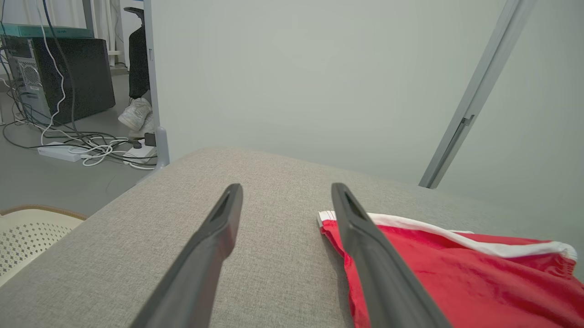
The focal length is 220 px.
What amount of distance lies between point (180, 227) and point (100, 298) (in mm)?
96

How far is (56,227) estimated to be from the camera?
21.46 inches

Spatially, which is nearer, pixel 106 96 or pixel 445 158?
pixel 445 158

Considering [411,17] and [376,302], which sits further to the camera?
[411,17]

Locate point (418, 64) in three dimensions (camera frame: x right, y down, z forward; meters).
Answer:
(0.350, -0.307, 0.623)

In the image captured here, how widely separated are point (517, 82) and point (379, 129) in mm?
390

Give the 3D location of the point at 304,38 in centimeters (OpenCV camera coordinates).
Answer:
(3.0, -39.1, 64.3)

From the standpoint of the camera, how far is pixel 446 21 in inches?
22.40

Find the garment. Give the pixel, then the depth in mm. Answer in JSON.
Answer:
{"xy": [456, 273], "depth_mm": 239}

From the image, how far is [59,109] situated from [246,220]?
5.364 ft

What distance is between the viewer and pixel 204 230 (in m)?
0.075

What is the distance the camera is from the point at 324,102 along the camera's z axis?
2.332ft

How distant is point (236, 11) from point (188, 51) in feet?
0.667

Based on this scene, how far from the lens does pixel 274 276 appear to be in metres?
0.221

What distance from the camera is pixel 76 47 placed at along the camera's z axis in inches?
46.24

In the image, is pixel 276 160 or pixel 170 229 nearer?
pixel 170 229

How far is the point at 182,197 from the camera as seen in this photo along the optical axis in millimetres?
315

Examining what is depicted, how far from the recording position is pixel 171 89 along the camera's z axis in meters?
0.782
